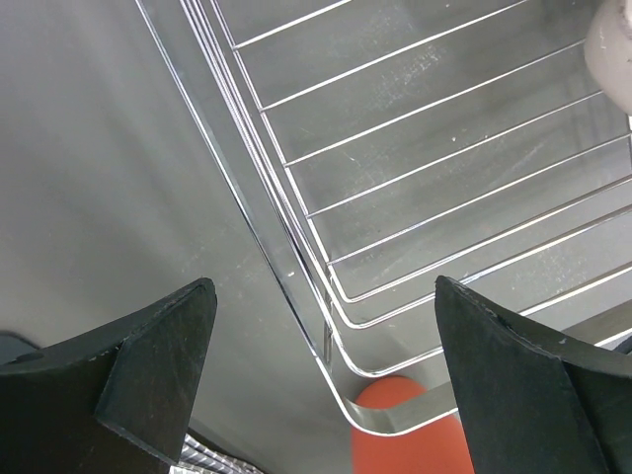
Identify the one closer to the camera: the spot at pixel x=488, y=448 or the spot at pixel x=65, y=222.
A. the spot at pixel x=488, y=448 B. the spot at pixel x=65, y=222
A.
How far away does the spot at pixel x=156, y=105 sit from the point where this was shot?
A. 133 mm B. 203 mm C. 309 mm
B.
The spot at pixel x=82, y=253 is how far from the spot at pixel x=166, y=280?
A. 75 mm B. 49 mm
B.
